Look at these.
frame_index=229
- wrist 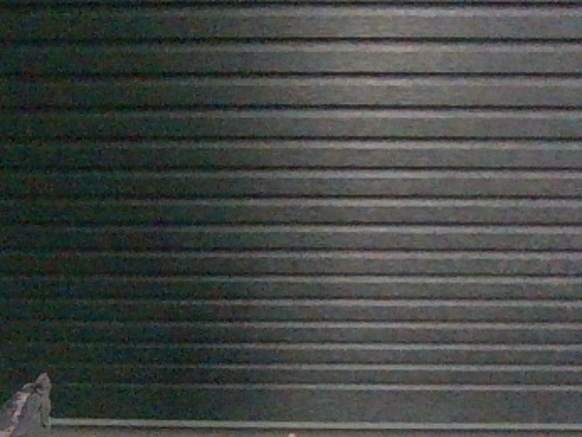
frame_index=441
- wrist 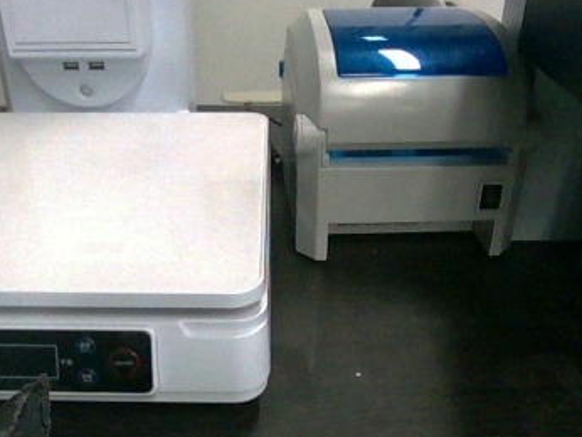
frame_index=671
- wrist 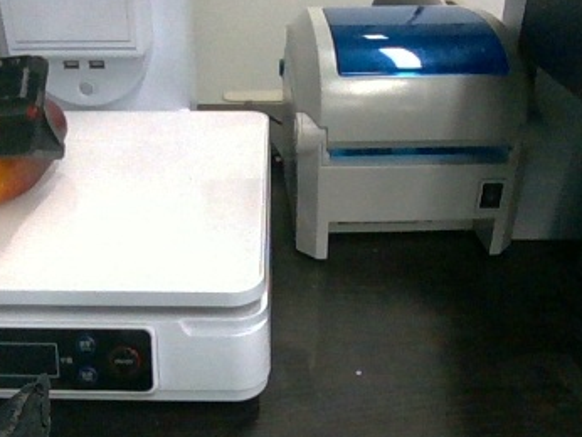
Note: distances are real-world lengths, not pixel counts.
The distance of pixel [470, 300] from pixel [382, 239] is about 10.2 centimetres.
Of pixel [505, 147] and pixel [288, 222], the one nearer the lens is pixel [505, 147].
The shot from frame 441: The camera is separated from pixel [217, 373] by 37.2 centimetres.
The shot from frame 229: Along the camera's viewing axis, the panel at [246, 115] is 47.3 centimetres out.
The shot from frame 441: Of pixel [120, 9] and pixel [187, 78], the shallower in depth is pixel [120, 9].
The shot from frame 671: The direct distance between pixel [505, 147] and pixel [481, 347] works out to 15.3 centimetres.
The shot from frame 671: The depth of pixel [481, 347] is 46.0 centimetres.
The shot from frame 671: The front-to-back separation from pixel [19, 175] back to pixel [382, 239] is 15.3 centimetres.
